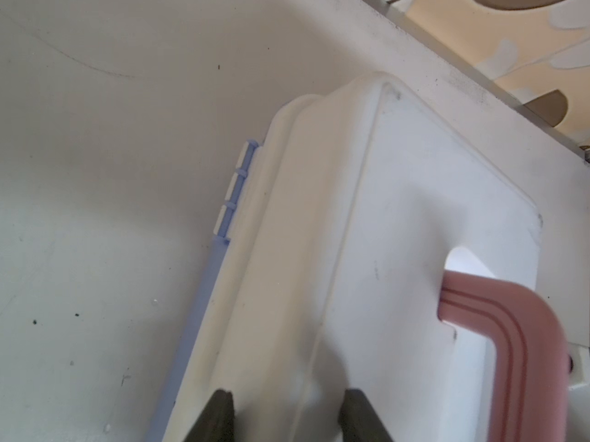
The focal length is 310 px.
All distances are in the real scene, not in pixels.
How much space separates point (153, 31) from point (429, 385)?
0.23m

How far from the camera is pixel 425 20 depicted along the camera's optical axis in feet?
1.14

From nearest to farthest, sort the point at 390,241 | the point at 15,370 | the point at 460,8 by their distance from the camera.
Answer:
1. the point at 390,241
2. the point at 15,370
3. the point at 460,8

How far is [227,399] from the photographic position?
8.5cm

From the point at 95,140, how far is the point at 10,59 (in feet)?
0.17

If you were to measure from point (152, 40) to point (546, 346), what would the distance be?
238 millimetres

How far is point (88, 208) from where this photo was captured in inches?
6.71

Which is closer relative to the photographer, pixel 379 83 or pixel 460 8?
pixel 379 83

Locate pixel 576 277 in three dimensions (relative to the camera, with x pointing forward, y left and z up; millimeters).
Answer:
(484, -438, -83)

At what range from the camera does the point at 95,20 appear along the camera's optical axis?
0.18 m

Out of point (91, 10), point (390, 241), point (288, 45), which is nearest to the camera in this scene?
point (390, 241)

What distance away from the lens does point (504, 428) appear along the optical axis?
83 millimetres

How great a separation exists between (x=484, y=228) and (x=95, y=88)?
213mm

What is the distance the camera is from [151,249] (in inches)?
7.28

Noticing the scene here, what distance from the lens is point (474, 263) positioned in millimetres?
123

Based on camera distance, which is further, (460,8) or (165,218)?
(460,8)

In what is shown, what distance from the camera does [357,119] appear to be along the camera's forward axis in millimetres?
96

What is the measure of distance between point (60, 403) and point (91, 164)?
0.400 feet

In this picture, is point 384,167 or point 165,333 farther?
point 165,333

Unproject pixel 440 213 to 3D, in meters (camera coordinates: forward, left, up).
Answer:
(0.111, -0.052, 0.002)

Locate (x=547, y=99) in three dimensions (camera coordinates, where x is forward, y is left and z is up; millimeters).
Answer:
(446, -355, 158)

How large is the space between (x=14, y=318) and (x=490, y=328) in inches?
8.27

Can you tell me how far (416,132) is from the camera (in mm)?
107
